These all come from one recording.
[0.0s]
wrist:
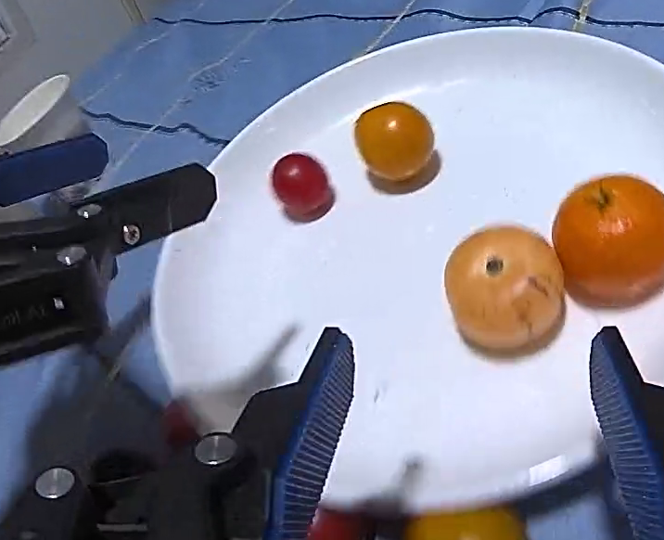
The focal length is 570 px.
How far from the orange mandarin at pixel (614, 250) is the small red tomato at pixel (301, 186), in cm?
~15.3 centimeters
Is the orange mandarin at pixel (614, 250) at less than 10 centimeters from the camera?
no
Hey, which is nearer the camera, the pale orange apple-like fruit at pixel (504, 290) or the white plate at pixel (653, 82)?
the pale orange apple-like fruit
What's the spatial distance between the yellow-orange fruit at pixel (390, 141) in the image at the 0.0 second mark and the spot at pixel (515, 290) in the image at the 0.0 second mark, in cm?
~10.5 centimeters
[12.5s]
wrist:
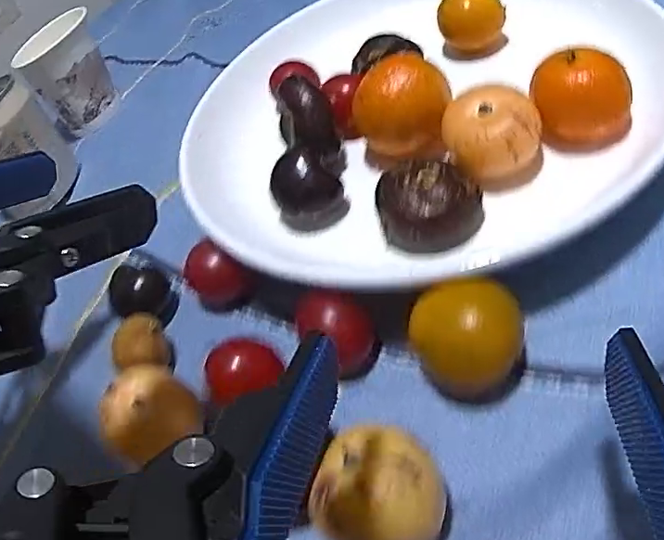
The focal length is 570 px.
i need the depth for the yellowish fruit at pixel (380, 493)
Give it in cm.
~14.8 centimeters
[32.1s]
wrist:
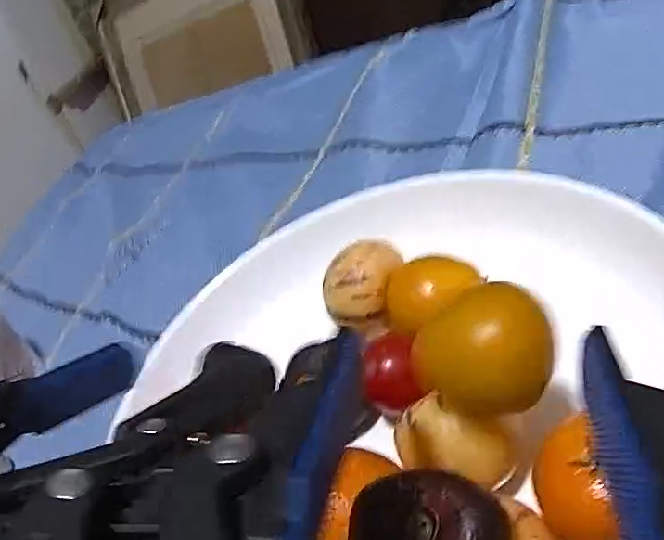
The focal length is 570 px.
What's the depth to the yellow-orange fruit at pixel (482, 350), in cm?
~14.4 centimeters
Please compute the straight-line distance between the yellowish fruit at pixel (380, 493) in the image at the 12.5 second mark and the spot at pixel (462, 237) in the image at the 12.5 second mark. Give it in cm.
~10.8 centimeters
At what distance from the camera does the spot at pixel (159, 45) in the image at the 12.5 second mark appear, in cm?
~49.2 centimeters
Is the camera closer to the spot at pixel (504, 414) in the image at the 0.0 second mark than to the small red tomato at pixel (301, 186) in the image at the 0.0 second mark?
yes
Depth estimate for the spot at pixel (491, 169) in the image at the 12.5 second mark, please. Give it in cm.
~21.9 centimeters
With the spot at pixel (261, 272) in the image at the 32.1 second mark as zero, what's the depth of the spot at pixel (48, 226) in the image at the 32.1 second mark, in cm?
~26.5 centimeters
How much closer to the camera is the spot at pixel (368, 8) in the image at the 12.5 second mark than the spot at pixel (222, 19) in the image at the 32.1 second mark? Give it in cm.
87.6 centimeters
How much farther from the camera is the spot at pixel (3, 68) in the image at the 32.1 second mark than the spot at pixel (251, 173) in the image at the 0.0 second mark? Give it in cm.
93.2 centimeters
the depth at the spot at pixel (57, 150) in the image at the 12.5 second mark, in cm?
~36.4 centimeters
